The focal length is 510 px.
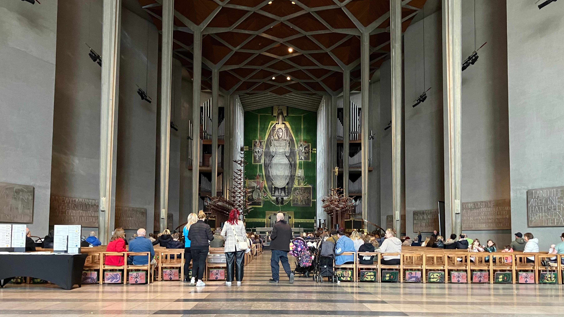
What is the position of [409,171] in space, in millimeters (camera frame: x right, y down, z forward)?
(5407, 558, 21496)

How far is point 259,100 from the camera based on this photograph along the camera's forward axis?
3717cm

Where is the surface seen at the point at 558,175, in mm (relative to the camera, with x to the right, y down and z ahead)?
(6497, 406, 11946)

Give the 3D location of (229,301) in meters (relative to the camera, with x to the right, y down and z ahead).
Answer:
(-0.60, 1.64, 5.84)

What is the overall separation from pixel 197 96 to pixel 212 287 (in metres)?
16.3

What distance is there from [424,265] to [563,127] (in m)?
5.70

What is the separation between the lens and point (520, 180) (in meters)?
12.9

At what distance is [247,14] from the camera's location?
77.6 feet

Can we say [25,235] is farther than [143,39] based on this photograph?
No

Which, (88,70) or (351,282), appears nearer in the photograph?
(351,282)

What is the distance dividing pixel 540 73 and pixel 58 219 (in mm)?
13402

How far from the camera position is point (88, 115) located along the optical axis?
1587 cm

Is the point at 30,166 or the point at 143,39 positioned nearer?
the point at 30,166

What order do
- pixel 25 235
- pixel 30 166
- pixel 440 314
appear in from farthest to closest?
pixel 30 166, pixel 25 235, pixel 440 314

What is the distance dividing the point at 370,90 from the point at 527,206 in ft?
60.9

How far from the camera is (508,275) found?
354 inches

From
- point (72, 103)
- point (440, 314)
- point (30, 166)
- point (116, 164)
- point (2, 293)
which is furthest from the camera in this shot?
point (116, 164)

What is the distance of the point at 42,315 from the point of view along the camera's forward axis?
15.7ft

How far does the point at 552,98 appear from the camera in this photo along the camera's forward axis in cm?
1226

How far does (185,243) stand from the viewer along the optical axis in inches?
346

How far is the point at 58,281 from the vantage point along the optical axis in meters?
7.10

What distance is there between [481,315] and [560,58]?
9.42 m

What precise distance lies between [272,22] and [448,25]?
12.2 m
